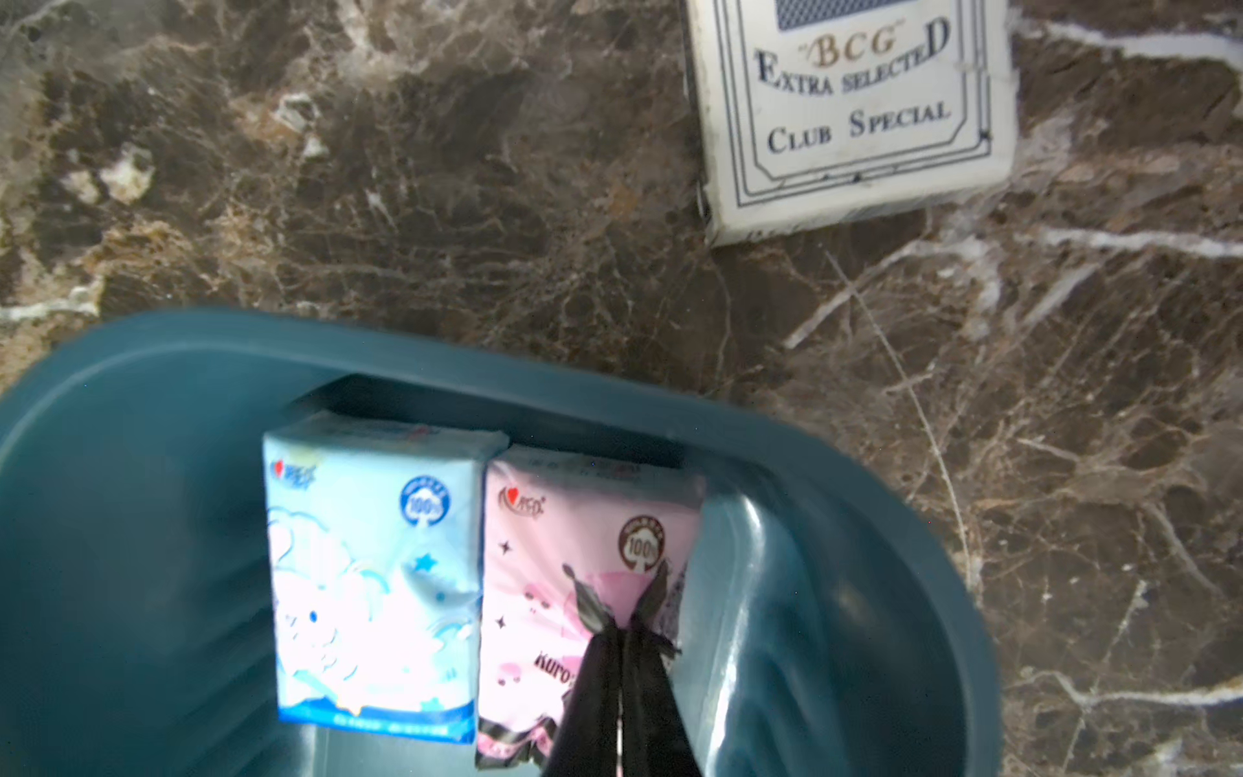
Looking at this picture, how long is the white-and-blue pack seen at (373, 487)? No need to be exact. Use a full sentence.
Based on the photo, the length of the white-and-blue pack seen at (373, 487) is estimated at 7 centimetres.
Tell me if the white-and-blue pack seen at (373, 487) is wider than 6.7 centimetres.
no
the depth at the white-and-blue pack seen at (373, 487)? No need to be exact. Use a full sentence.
The distance between the lens and the white-and-blue pack seen at (373, 487) is 10 centimetres.
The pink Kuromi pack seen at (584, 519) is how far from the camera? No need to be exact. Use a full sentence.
Looking through the camera, the pink Kuromi pack seen at (584, 519) is about 10 centimetres away.
